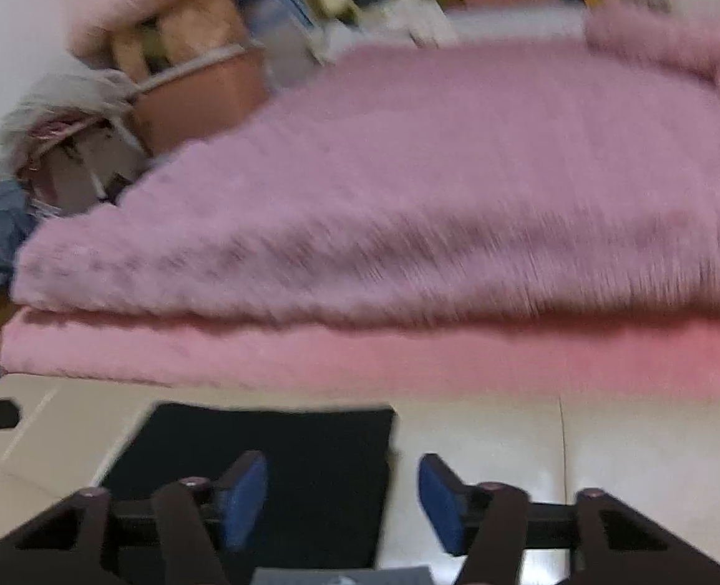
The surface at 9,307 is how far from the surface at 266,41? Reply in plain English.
153.2 cm or so.

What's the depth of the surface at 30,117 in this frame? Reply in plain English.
The camera is 115.4 cm from the surface at 30,117.

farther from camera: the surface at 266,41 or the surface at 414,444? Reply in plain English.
The surface at 266,41 lies farther out.

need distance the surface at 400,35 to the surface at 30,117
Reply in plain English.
The distance is about 146.3 cm.

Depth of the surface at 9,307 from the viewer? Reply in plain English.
112.6 cm or so.

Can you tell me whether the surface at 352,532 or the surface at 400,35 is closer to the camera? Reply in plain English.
Going with the surface at 352,532.

